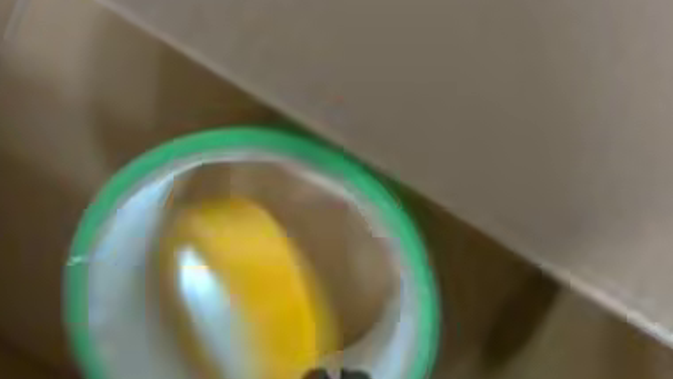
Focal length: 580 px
3D distance between pixel [96, 135] and pixel [231, 119] ... 4.5 cm
3D distance between pixel [510, 348] and pixel [130, 92] ... 14.9 cm
3D distance between pixel [41, 158] and pixel [231, 112] ... 6.7 cm
depth reading for pixel [41, 158] ... 19.1 cm
range to pixel [231, 119] ... 18.3 cm
pixel [130, 92] distance to camera ... 18.3 cm
